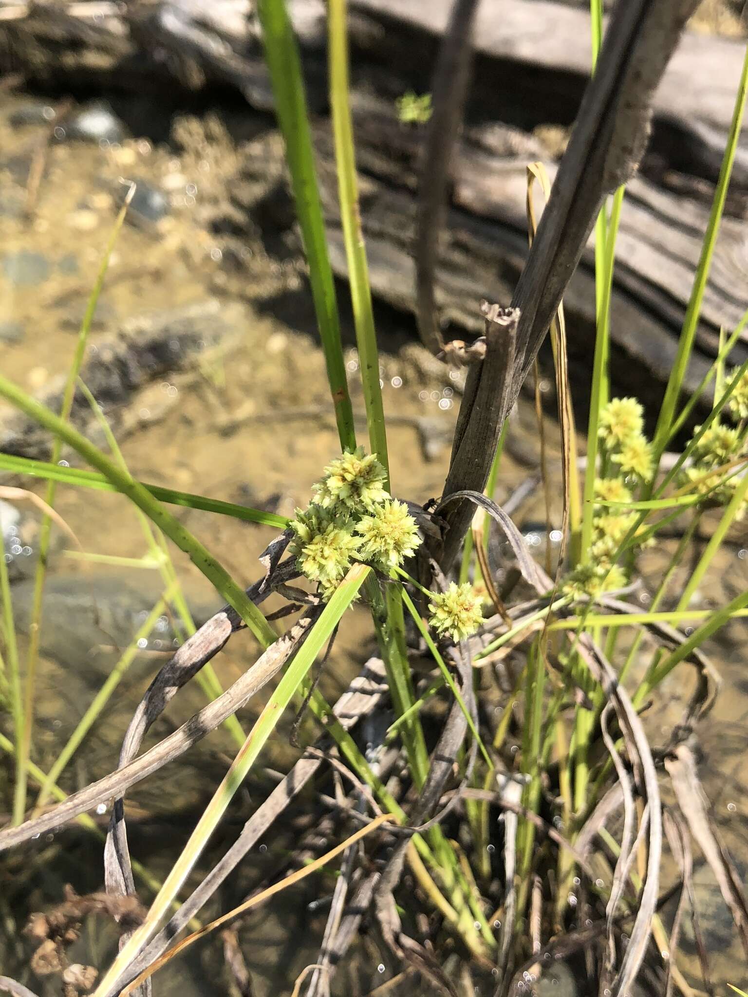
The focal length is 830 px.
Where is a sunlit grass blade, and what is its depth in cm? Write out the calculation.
Position in the image: (50, 503)
Edges: (20, 806), (130, 189)
Span in the image = √((130 − 20)² + (806 − 189)²) = 627 px
Actual span ≈ 15.2 cm
Distance from the camera = focal length × actual span ÷ span in the image = 830 × 15.2 ÷ 627 = 20.1 cm
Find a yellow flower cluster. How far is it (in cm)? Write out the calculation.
Position in the image: (351, 523)
Edges: (315, 580), (383, 469)
Span in the image = √((383 − 315)² + (580 − 469)²) = 130 px
Actual span ≈ 2.2 cm
Distance from the camera = focal length × actual span ÷ span in the image = 830 × 2.2 ÷ 130 = 14.0 cm
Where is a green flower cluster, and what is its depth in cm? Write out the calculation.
Position in the image: (617, 489)
Edges: (593, 597), (633, 398)
Span in the image = √((633 − 593)² + (597 − 398)²) = 203 px
Actual span ≈ 4.5 cm
Distance from the camera = focal length × actual span ÷ span in the image = 830 × 4.5 ÷ 203 = 18.4 cm
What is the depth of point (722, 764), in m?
0.266
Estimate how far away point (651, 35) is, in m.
0.109
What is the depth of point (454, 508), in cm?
16.0
